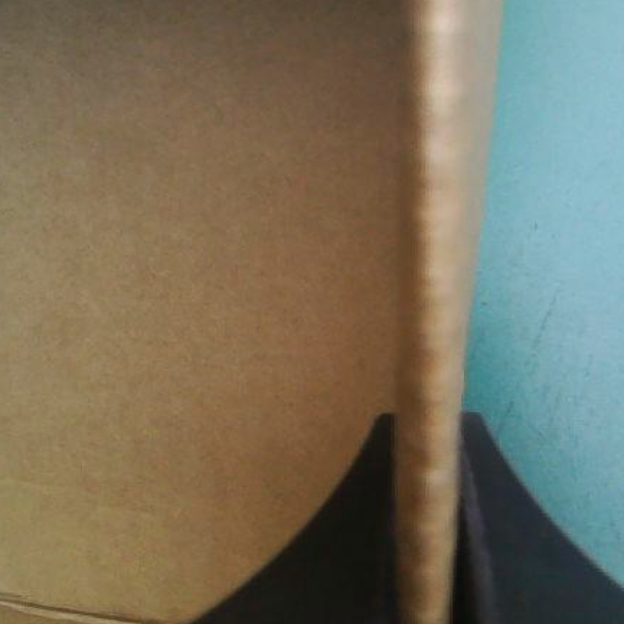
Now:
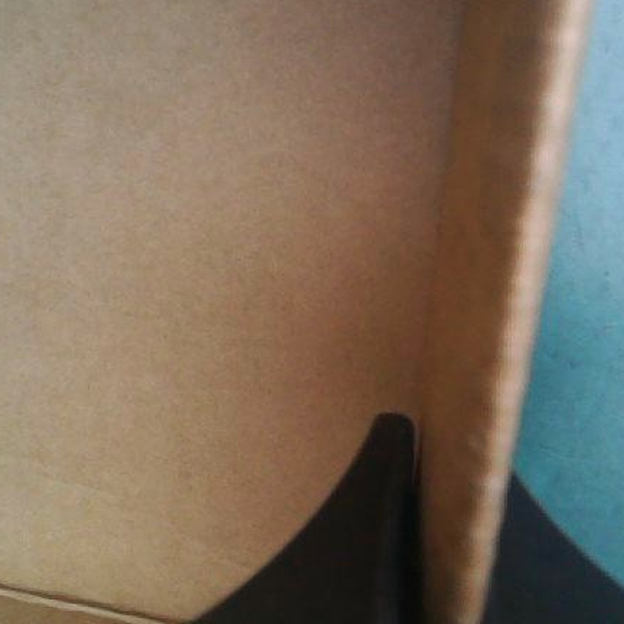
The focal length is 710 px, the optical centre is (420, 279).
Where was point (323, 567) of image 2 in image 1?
on the gripper
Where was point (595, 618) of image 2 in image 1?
on the gripper
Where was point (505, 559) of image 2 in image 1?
on the gripper
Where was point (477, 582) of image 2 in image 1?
on the gripper
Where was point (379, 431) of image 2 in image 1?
on the gripper
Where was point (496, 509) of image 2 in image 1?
on the gripper
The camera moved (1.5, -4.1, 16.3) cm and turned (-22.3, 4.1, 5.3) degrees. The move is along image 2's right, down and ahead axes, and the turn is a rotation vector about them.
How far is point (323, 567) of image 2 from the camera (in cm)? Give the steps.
Same point in image 1: it moves with the camera, so can't triangulate
Depth ≈ 7.5 cm
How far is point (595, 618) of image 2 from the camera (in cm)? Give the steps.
Same point in image 1: it moves with the camera, so can't triangulate
Depth ≈ 6.6 cm
